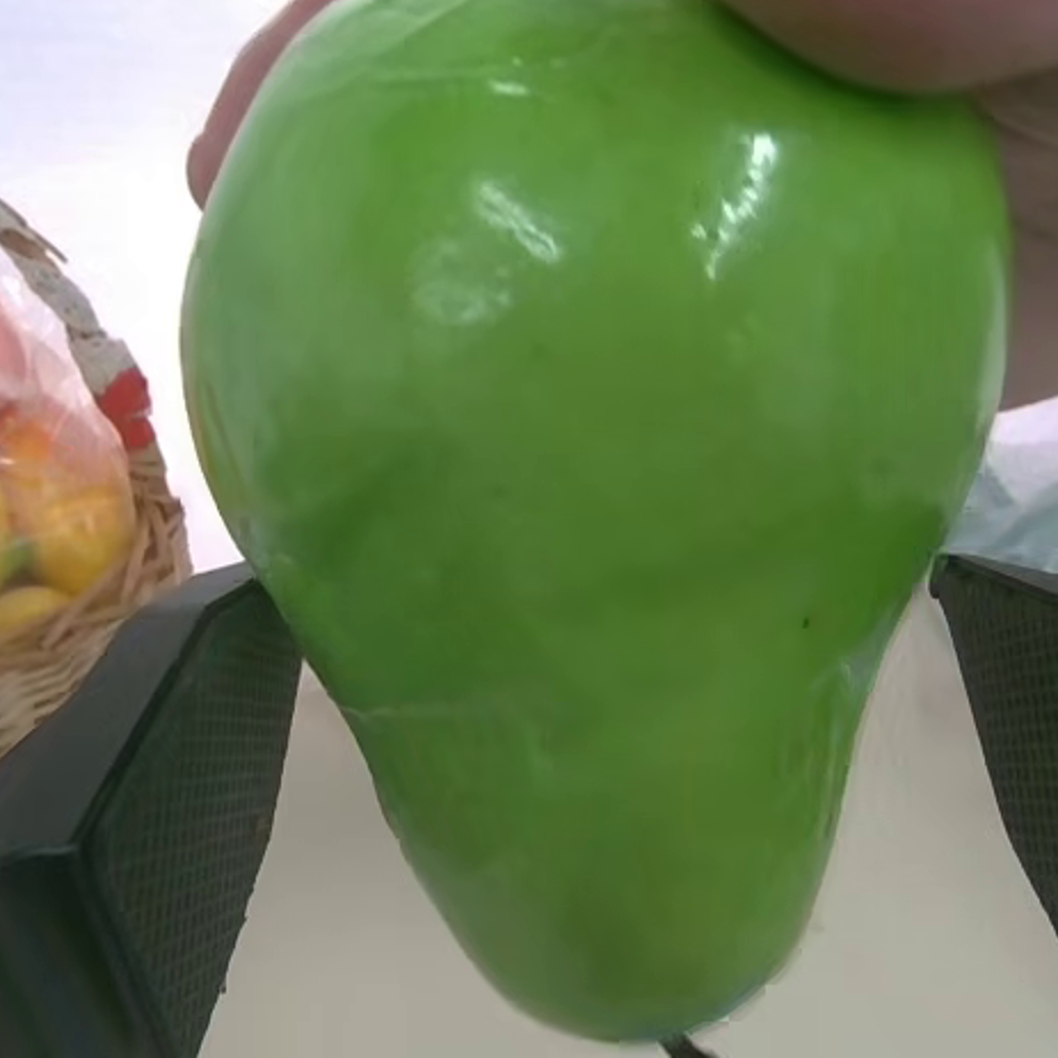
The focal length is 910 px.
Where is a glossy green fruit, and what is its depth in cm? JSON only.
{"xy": [592, 487], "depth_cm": 6.0}
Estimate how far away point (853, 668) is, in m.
0.07
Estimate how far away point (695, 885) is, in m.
0.07
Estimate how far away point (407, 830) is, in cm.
8.5
